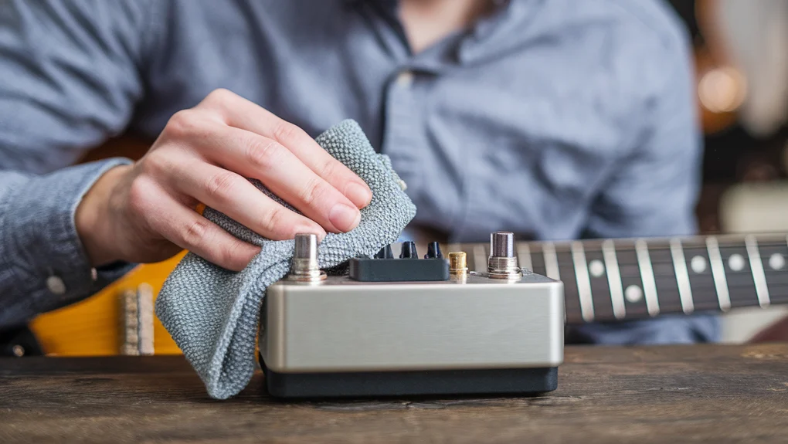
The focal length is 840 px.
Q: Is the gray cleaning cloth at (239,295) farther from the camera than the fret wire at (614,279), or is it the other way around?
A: fret wire
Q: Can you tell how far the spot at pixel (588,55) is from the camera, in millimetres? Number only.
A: 813
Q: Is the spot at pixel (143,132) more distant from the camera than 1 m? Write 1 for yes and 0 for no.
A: 0
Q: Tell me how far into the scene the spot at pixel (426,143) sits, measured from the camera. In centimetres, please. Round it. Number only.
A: 75
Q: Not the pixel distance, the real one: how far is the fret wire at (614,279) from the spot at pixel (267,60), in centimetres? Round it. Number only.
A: 35
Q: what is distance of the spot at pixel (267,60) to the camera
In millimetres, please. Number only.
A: 743
